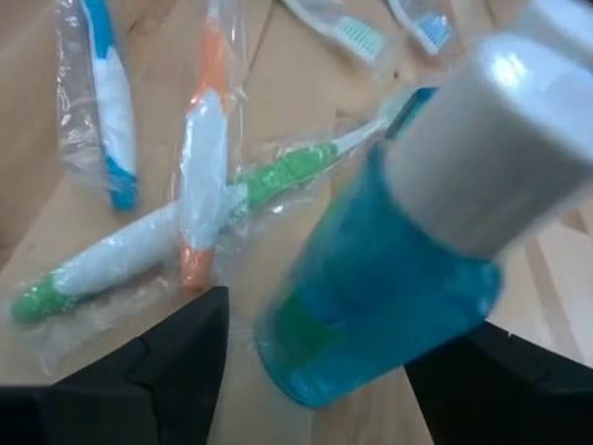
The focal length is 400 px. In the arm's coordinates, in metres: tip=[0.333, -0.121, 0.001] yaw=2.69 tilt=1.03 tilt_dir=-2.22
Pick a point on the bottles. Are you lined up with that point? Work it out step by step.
Bottles: pixel (376, 272)
Where the gripper would land if lowered straight down: (316, 296)
Gap right in the picture: about -0.009 m, after correcting for the viewing angle (in raw pixels, the point is right of the landing spot)
Gap up in the picture: about -0.019 m, after correcting for the viewing angle (in raw pixels, the point is above the landing spot)
Picture right, in the arm's axes = (cos(yaw), sin(yaw)) = (cos(2.69), sin(2.69)) = (-0.900, 0.436)
Picture up, in the arm's axes = (-sin(yaw), cos(yaw)) = (-0.436, -0.900)
Move = gap right * picture right + gap up * picture up = -0.009 * (-0.900, 0.436) + (-0.019) * (-0.436, -0.900) = (0.016, 0.013) m
Goal = tip + move = (0.333, -0.121) + (0.016, 0.013) = (0.349, -0.108) m
Length of the move = sqrt(0.016^2 + 0.013^2) = 0.021 m
Lined up (within 0.02 m)? 0.021 >= 0.02, so no
